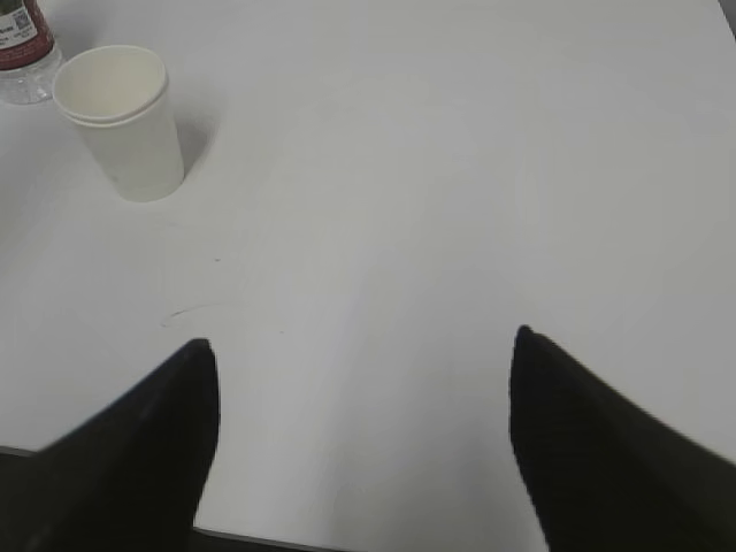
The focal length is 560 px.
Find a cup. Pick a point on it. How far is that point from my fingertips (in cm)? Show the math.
Where the fingertips would meet: pixel (365, 373), depth ~ 12.1 cm
Cup: pixel (110, 89), depth ~ 38.5 cm
Forward = object depth - fingertip depth = 38.5 - 12.1 = 26.4 cm
Right of the fingertips ~ -17.4 cm
Down from the fingertips ~ -13.8 cm
Distance = sqrt(forward**2 + right**2 + down**2) = sqrt(26.4**2 + (-17.4)**2 + (-13.8)**2) = 34.5 cm
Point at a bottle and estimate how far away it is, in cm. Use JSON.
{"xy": [31, 60], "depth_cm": 44.6}
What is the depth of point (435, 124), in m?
0.47
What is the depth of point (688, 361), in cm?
34.6
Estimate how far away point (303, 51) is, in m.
0.52
